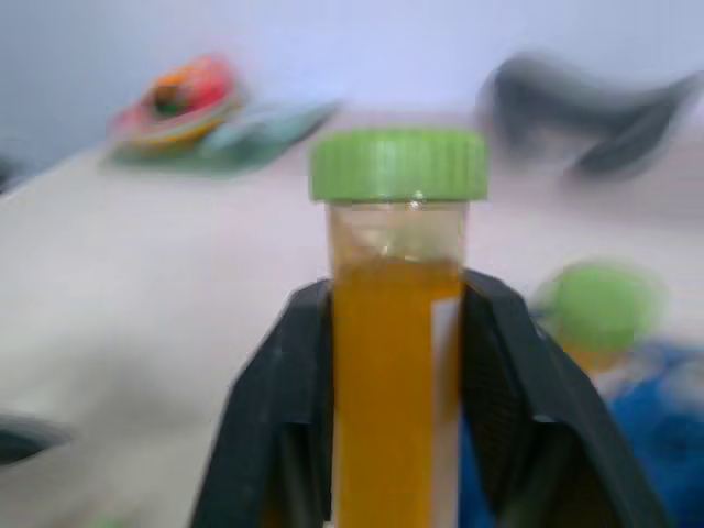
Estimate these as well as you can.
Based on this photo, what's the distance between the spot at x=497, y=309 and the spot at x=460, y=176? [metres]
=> 0.024 metres
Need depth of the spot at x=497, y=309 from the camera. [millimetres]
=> 74 millimetres
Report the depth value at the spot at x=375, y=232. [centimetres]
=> 7.6 centimetres
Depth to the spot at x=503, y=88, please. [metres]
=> 0.454 metres
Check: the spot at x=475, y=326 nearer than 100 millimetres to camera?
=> yes
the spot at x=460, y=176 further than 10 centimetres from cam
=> no
